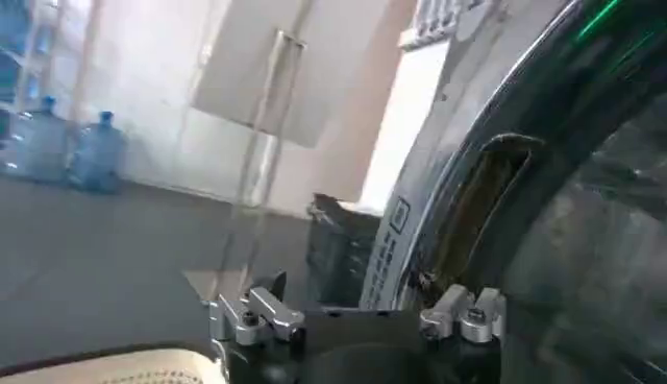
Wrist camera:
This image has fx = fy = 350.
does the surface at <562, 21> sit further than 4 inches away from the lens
Yes

